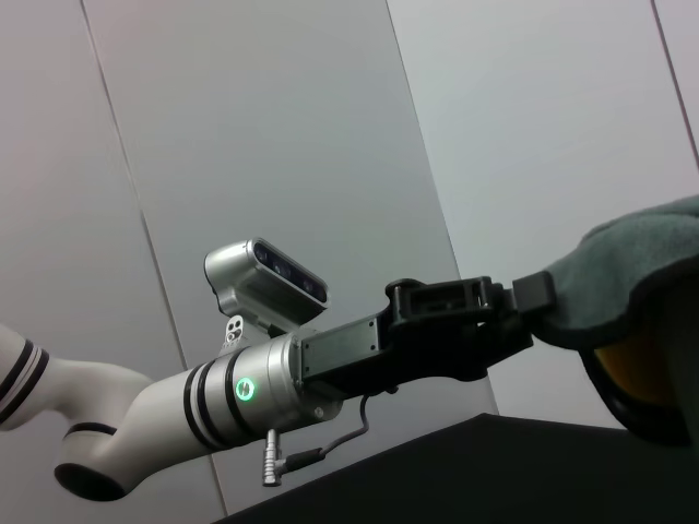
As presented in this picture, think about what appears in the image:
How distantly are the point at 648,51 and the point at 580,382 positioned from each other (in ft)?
1.21

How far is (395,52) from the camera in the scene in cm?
89.4

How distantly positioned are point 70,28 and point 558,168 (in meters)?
0.54

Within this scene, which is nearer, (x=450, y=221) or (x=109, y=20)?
(x=109, y=20)

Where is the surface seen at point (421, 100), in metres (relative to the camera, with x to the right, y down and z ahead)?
(0.086, -0.220, 0.890)

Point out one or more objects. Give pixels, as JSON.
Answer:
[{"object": "grey fleece", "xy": [623, 273]}]

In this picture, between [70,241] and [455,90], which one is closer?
[70,241]

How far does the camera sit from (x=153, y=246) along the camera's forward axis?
0.73 metres

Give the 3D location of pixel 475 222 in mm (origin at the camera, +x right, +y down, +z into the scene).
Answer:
(152, -54, 847)

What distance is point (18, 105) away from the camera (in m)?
0.69

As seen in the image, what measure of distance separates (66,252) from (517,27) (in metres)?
0.53

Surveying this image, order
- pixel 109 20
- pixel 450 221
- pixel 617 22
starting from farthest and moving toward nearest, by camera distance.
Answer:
pixel 450 221 > pixel 109 20 > pixel 617 22

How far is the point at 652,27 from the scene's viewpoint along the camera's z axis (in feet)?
1.89

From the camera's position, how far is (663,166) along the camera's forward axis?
23.53 inches

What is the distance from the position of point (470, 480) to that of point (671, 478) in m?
0.19

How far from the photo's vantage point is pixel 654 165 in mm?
604

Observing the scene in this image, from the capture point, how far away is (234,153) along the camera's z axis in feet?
2.56

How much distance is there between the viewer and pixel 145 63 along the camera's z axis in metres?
0.75
